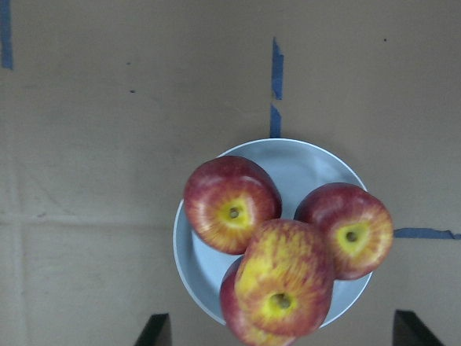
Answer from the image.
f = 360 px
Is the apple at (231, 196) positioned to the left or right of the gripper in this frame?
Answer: left
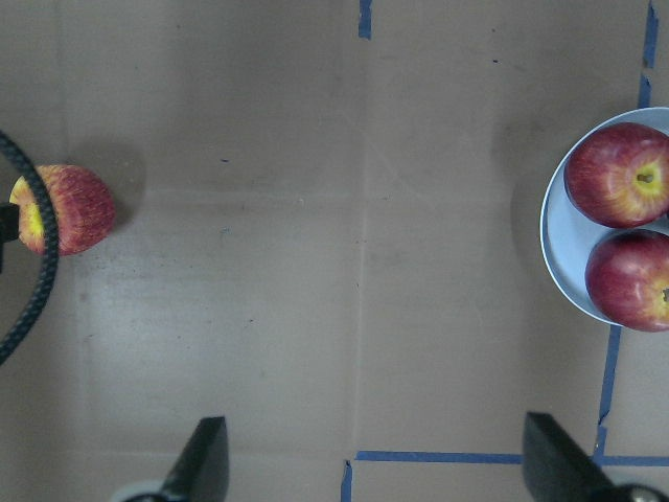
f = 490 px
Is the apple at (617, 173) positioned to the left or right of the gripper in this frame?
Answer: right
